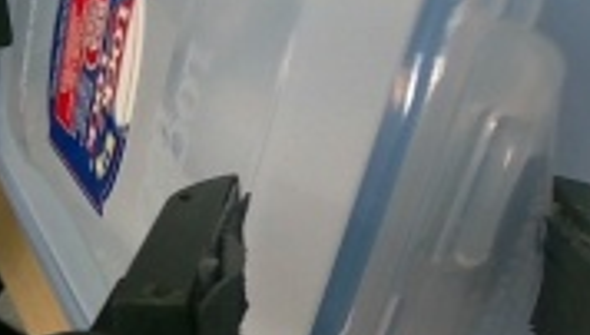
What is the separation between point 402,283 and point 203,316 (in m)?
0.024

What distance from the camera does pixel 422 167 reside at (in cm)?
7.6

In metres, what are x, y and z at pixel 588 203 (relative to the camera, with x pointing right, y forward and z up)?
(0.037, 0.088, -0.005)

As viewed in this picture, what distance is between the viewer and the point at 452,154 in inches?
3.05

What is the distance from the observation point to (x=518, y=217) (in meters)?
0.088

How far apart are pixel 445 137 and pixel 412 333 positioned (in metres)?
0.025

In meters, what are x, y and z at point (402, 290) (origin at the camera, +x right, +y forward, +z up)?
(0.012, 0.082, -0.014)

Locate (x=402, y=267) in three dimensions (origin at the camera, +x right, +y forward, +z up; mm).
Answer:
(12, 81, -11)

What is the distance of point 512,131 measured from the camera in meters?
0.080

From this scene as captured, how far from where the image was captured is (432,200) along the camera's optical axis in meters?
0.079

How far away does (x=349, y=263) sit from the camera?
81 mm

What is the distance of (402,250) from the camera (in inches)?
3.15

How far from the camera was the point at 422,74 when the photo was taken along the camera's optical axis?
0.074 meters

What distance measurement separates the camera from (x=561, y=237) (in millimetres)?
84
